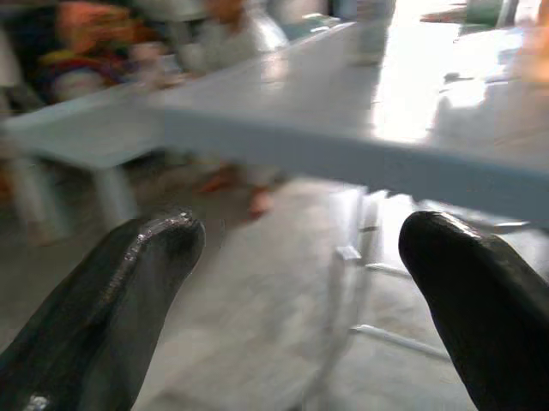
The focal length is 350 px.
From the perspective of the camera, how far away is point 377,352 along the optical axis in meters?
0.93

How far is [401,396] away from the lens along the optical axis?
2.765ft

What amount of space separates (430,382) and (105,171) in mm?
1000

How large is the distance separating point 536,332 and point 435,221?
0.03 meters

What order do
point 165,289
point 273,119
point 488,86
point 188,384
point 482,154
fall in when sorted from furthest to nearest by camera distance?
point 188,384
point 488,86
point 273,119
point 482,154
point 165,289

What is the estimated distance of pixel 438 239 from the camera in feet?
0.28

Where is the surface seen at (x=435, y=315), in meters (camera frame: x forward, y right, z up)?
(0.090, 0.041, -0.029)

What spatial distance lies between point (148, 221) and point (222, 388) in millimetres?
907

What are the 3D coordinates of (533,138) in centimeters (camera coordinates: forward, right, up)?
(27.8, 20.7, 5.4)

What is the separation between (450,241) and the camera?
0.08 meters

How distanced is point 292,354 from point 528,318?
3.114 ft

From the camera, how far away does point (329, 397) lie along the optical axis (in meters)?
0.84

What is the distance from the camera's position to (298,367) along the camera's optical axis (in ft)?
2.95

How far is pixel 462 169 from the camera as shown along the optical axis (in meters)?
0.25

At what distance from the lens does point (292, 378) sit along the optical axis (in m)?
0.88

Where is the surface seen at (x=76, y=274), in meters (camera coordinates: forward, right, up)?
(0.064, -0.036, -0.013)

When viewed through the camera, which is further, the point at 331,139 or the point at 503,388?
the point at 331,139

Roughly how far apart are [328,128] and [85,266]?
0.826 ft

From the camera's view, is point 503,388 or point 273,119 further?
point 273,119

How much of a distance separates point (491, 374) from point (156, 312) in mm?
70

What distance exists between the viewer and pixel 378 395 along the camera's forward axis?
84.5cm

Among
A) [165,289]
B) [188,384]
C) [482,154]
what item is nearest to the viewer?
[165,289]

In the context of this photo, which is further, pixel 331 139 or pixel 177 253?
pixel 331 139
